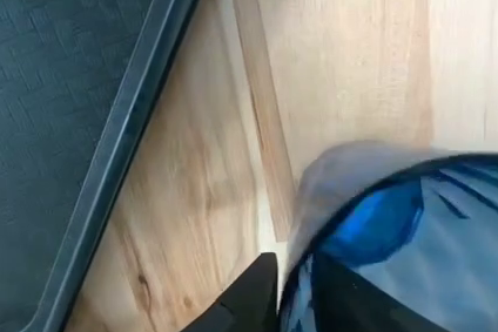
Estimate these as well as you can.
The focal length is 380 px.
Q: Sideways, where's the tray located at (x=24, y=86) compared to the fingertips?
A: 12.7 centimetres to the left
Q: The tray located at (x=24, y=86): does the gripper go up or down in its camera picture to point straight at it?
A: Up
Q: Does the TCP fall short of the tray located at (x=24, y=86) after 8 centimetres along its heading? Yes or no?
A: Yes
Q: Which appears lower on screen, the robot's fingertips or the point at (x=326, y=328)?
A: The point at (x=326, y=328)
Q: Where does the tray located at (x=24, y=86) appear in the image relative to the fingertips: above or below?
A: Above
